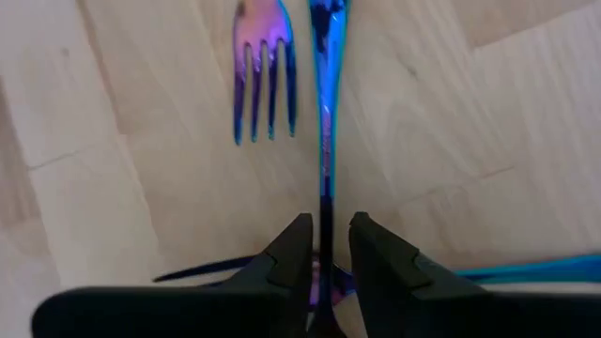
Which way should the gripper move sideways to line up with the purple fork at (x=262, y=23), left or right?
A. left
B. right
=> A
With respect to the slim blue utensil handle at (x=328, y=141), does the purple fork at (x=262, y=23) appear down or up in the frame?
A. up
B. down
=> A
Suppose the gripper extends 20 mm forward. Do the fingertips end up beyond the point level with the purple fork at (x=262, y=23)?
A. No
B. Yes
=> A
